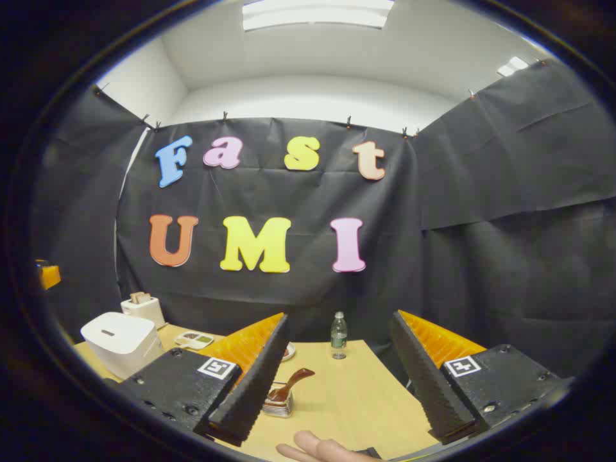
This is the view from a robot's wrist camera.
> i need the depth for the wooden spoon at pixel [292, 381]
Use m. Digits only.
0.339
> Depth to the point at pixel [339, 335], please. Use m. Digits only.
0.652
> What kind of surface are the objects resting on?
They are resting on a light wood-coloured table.
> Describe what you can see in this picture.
A fisheye view shows a gripper with two black and orange jaws reaching over a light wood-coloured table, with part of a person's hand at the bottom. On the table are a clear bottle, a brown ladle-like utensil, a white rounded box and a few other items. Black cloth hangs behind the table, with large colourful letters on it spelling "Fast UMI".
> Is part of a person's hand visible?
Yes, some fingers can be seen at the bottom of the photo.
